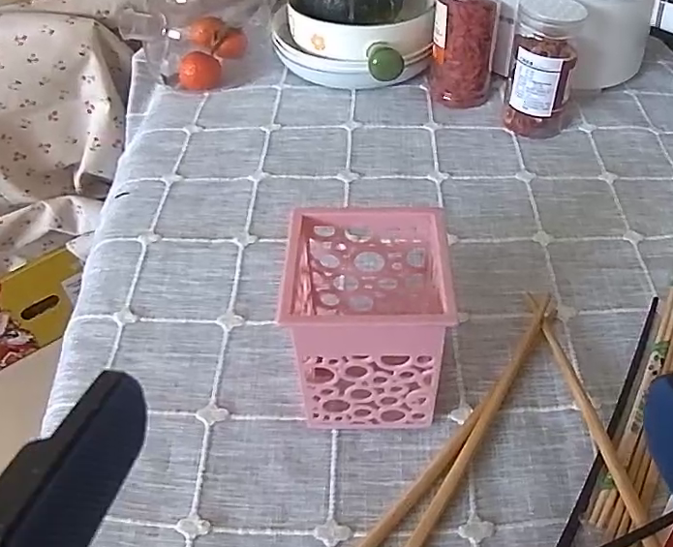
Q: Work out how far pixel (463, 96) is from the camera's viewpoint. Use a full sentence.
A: The camera is separated from pixel (463, 96) by 527 mm.
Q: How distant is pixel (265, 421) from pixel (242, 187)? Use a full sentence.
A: Pixel (242, 187) and pixel (265, 421) sit about 205 mm from each other.
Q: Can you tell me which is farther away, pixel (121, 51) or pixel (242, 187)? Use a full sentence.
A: From the camera's viewpoint, the farther of pixel (121, 51) and pixel (242, 187) is pixel (121, 51).
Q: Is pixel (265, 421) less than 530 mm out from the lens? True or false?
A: True
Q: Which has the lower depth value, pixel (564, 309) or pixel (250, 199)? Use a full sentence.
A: Between pixel (564, 309) and pixel (250, 199), the one that comes first in depth is pixel (564, 309).
